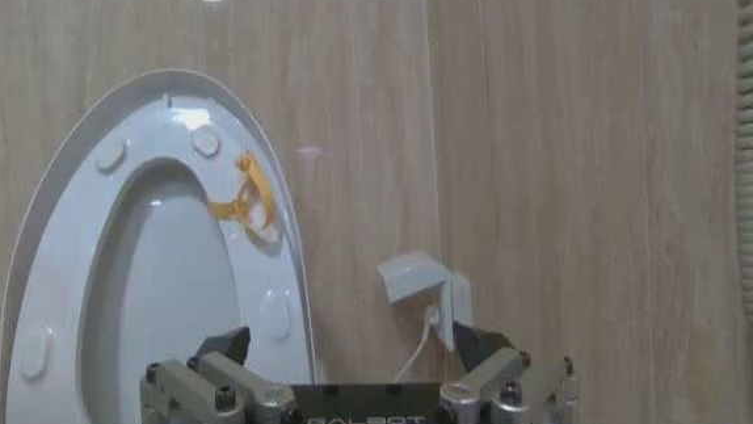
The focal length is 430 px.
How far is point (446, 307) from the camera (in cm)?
76.1
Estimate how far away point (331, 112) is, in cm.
87.6
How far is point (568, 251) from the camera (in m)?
0.477
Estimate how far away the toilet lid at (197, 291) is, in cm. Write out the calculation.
True size ≈ 37.0 cm
Edges: (6, 297), (305, 289)
Size in pixels = sqrt((305 - 6)^2 + (297 - 289)^2) = 299 px
Distance from the camera = focal length * true size / size in pixels = 430 * 37.0 / 299 = 53.2 cm
